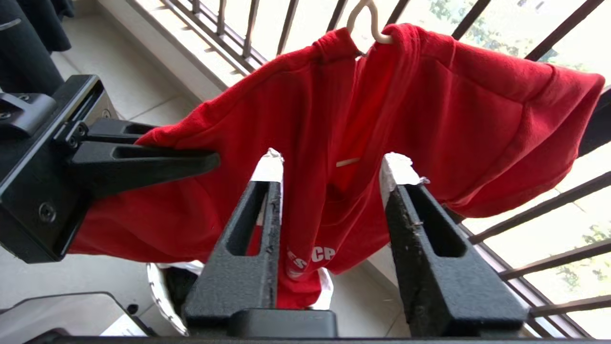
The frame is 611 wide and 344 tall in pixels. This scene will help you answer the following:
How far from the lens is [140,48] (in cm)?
124.6

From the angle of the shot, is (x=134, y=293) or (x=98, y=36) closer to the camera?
(x=134, y=293)

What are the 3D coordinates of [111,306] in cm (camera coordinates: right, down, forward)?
(-40.2, 27.2, 62.7)

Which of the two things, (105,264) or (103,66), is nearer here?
(105,264)

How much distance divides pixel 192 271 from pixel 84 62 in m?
1.03

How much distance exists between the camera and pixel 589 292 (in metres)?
0.71

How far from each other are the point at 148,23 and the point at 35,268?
852 millimetres

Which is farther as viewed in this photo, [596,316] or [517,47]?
[596,316]

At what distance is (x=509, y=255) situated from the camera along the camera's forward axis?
0.79 metres

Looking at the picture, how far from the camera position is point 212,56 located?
0.99 m

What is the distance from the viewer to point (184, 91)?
3.913 feet

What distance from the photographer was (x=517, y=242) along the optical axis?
0.76 meters

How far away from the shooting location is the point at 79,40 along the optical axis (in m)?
1.22

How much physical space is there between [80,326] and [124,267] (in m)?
0.28

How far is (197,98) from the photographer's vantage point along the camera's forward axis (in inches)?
45.26

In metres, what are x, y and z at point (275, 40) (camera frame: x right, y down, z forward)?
(-0.094, -0.398, 0.917)

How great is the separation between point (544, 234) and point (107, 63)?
5.042 feet
